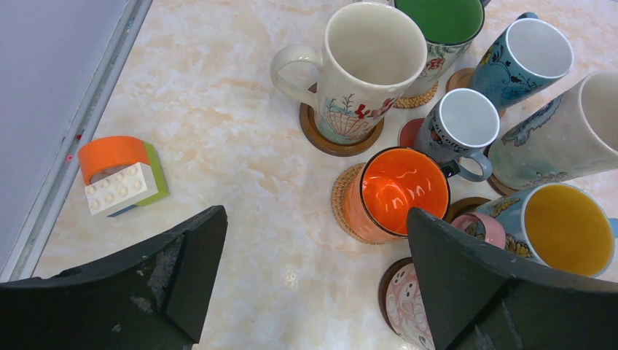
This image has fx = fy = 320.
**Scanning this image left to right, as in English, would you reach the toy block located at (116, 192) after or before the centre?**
before

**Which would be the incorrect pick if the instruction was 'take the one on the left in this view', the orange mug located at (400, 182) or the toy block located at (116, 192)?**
the orange mug

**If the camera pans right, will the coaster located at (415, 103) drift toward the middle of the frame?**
yes

